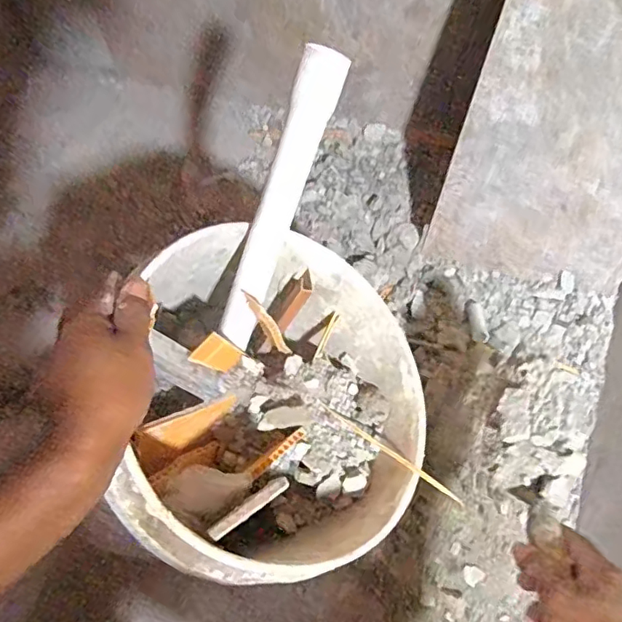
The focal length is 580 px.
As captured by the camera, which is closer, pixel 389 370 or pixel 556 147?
pixel 389 370

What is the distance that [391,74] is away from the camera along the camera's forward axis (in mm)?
922

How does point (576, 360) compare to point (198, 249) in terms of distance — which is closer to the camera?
point (198, 249)

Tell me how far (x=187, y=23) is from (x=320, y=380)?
0.699 metres

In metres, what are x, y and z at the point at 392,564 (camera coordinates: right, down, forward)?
(0.101, 0.315, 0.711)

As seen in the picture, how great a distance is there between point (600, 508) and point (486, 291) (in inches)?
13.35

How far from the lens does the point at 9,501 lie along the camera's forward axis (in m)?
0.316

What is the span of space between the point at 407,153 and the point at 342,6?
0.869ft

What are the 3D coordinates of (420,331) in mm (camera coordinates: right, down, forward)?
(160, 30, 846)

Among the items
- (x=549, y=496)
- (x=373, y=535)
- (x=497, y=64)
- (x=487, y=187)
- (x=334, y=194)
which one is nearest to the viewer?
(x=373, y=535)

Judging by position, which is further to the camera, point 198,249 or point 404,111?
point 404,111

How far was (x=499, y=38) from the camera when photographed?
2.188 feet

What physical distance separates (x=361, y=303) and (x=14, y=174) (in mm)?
679

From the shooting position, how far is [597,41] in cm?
64.1

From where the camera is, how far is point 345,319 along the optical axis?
0.611m

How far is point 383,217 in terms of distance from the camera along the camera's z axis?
0.946 metres

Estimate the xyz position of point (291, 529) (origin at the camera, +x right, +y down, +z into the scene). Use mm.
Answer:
(-19, 214, 560)

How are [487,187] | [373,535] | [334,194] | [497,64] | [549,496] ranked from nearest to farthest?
[373,535] < [549,496] < [497,64] < [487,187] < [334,194]

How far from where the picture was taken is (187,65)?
103.1 cm

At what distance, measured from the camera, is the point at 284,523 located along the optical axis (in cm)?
55.9

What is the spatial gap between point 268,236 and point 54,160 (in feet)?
2.101

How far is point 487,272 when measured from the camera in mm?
905

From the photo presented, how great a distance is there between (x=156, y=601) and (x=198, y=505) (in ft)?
1.091
